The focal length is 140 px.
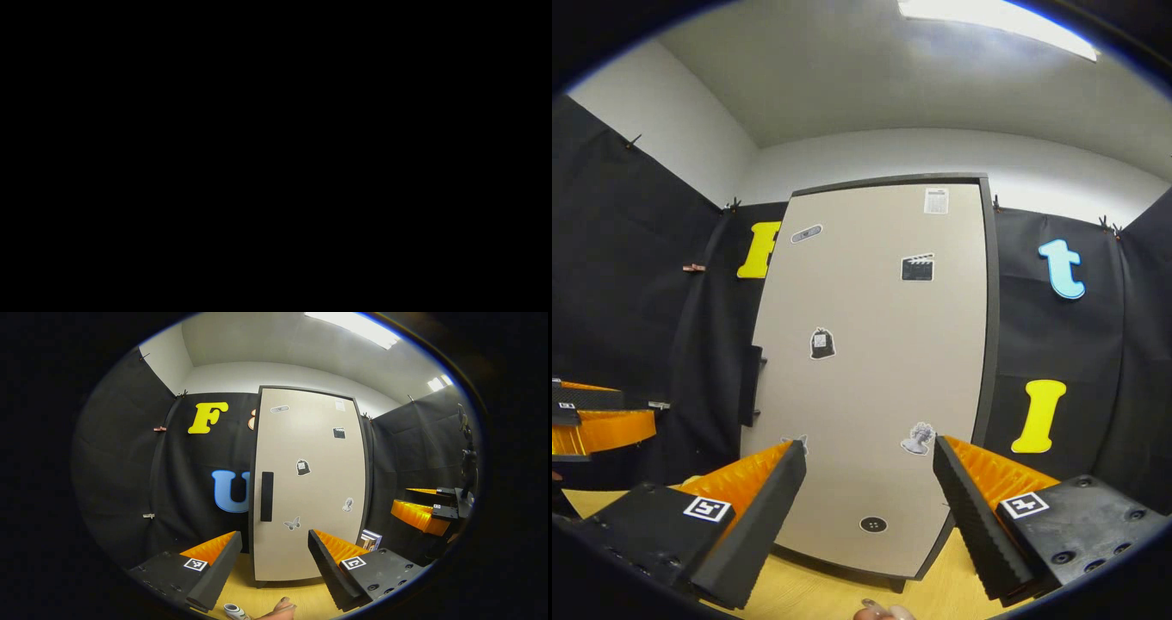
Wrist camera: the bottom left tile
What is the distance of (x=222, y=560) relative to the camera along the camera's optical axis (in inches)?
3.30

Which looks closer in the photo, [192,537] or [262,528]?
[262,528]

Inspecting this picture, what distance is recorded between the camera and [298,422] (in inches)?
16.59

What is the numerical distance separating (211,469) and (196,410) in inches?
22.97

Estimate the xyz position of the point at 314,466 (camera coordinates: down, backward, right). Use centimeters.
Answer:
(-0.4, -40.2, 12.6)

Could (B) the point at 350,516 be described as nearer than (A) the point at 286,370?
Yes

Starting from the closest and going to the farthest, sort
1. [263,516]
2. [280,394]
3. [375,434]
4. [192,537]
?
[263,516]
[280,394]
[192,537]
[375,434]

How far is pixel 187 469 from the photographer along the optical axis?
2.676ft

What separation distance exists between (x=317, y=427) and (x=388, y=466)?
3.414 feet

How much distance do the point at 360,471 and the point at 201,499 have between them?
0.893 metres

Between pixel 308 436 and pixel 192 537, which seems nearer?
pixel 308 436

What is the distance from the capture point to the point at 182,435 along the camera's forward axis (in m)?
0.846

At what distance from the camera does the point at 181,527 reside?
0.756 m

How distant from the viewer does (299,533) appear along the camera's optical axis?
37.9cm

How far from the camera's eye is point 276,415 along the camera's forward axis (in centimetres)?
42.7

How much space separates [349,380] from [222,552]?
187.6 cm

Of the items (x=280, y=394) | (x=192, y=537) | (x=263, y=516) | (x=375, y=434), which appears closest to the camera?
(x=263, y=516)

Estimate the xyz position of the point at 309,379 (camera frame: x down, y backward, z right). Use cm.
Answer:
(-104.1, -110.2, 37.2)

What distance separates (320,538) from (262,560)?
37.9 cm

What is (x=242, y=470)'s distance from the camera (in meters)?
0.862

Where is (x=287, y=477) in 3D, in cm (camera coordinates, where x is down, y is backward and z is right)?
(2.9, -40.1, 4.2)

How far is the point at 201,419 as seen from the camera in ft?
2.890
